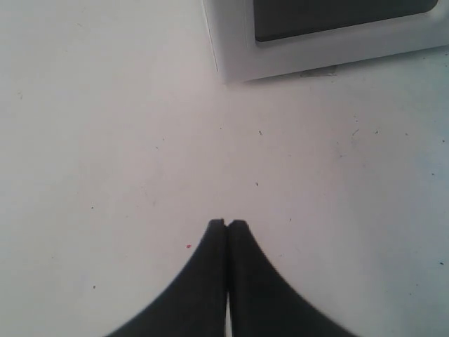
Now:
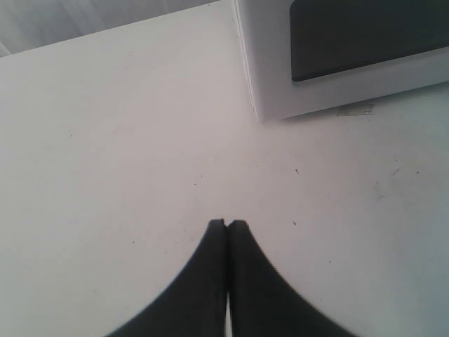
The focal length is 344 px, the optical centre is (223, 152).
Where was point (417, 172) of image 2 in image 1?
[375, 133]
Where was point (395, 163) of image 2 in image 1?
[354, 124]
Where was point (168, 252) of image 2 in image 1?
[130, 217]
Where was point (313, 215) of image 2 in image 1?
[275, 176]
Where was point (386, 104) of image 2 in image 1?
[348, 67]
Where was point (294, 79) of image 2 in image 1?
[257, 39]
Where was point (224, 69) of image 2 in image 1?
[186, 29]
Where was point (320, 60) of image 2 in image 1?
[283, 17]
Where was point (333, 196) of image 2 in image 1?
[295, 158]
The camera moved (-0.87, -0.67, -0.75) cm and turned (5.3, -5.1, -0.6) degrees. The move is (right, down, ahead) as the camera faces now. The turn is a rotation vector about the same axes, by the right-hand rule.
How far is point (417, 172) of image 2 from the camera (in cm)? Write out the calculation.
Same point in image 1: (375, 133)
Lens distortion: small
Without the rotation = (375, 133) rotated by (-5.3, 5.1, 0.6) degrees = (413, 167)
Shift in y = 167 − 172 = -5 px, too small to triangulate
Depth by eye ≈ 44.1 cm
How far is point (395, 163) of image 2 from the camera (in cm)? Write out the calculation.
Same point in image 1: (354, 124)
Lens distortion: small
Without the rotation = (354, 124) rotated by (-5.3, 5.1, 0.6) degrees = (390, 157)
Shift in y = 157 − 163 = -6 px, too small to triangulate
Depth by eye ≈ 45.4 cm
